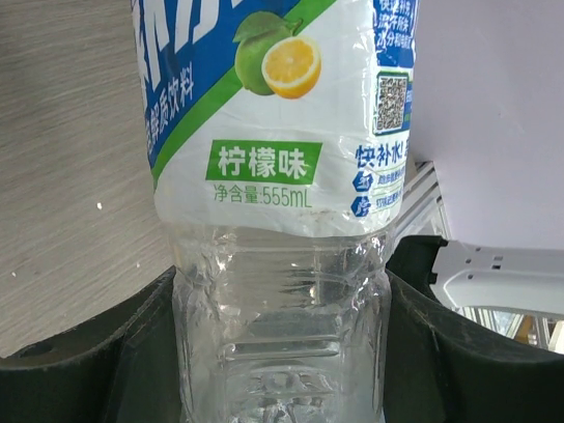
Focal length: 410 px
is the point at 213,255 behind the point at 399,227 depth-wise
A) No B) Yes
Answer: A
Depth reading at the point at 23,278?
A) 31cm B) 50cm C) 81cm
Answer: A
which one closer to camera, the point at 283,417 or the point at 459,386?
A) the point at 283,417 B) the point at 459,386
Answer: B
I want to know how far the point at 26,209 is from the camera.
A) 125cm B) 31cm C) 62cm D) 252cm
Answer: B
Report the depth value at the point at 322,322.
A) 45cm B) 21cm C) 10cm
Answer: C
Distance from the point at 459,386 to the point at 23,278?
A) 15cm B) 154cm C) 71cm D) 33cm
Answer: D
Now find how far the point at 322,322 is from the point at 283,417.
A) 5cm B) 3cm
Answer: B
The point at 213,255 is how far from the point at 399,227?
A) 62cm B) 41cm
Answer: A
